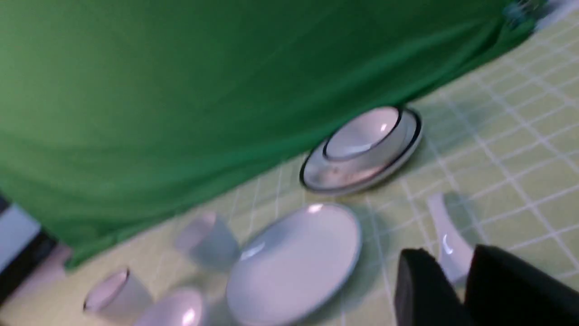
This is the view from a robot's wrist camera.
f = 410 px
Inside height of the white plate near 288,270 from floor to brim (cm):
1.4cm
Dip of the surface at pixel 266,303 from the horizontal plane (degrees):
14°
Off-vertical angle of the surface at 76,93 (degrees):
0°
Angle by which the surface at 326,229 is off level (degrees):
16°
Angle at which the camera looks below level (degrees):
23°
